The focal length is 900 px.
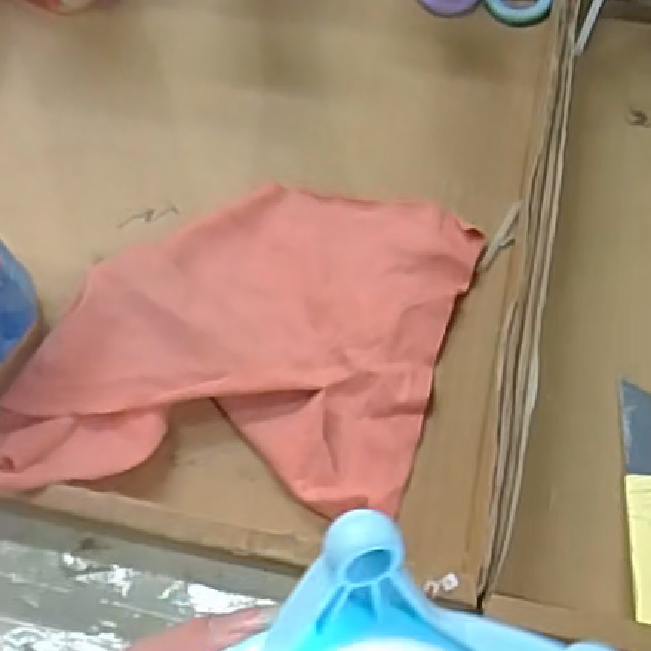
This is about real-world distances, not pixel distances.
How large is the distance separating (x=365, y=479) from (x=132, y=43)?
0.295 metres

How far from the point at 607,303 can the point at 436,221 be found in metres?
0.093

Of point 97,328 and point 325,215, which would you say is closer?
point 97,328

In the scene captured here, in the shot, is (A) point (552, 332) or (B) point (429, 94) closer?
(A) point (552, 332)

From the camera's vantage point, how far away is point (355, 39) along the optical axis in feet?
1.686

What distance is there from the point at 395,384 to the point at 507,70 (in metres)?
0.203

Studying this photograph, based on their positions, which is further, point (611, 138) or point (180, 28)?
point (180, 28)

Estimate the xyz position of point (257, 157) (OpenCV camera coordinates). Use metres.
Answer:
(-0.037, -0.091, 0.488)

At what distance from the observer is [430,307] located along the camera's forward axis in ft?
1.448

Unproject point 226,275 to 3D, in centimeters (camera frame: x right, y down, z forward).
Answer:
(-5.0, -2.5, 45.3)

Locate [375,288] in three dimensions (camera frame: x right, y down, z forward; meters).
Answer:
(0.025, -0.019, 0.453)

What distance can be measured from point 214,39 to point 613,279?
26.2 centimetres

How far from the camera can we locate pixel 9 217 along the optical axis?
1.575ft

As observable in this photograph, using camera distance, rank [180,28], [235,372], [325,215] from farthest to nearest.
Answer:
[180,28]
[325,215]
[235,372]

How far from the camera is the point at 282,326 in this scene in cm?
44.5

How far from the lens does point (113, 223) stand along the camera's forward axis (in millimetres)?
476

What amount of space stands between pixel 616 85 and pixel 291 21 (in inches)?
7.33

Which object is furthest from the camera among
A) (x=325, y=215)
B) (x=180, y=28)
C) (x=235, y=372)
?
(x=180, y=28)

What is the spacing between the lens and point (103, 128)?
19.80 inches

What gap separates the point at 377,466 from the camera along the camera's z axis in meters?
0.419

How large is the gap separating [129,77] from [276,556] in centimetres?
30.0

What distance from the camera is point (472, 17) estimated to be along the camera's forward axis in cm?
52.0

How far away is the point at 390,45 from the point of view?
20.12 inches
